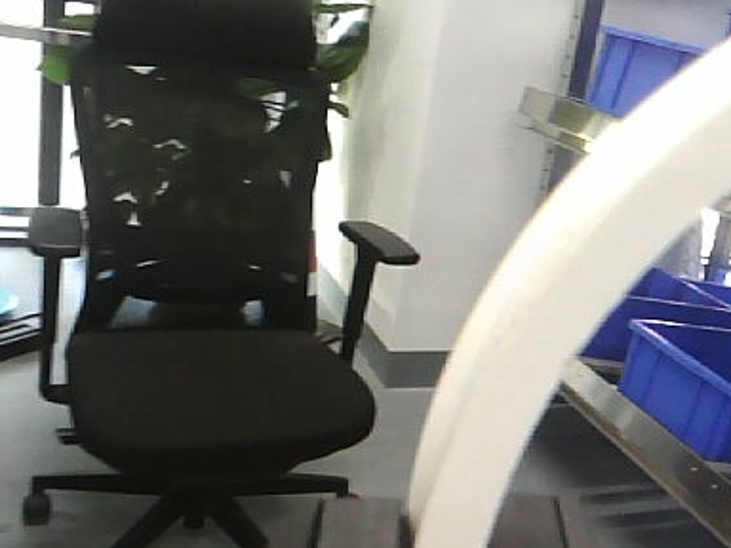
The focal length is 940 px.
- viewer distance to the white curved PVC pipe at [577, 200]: 0.3 feet
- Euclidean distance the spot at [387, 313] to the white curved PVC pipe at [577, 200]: 7.9 feet
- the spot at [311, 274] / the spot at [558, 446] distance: 2.9 feet
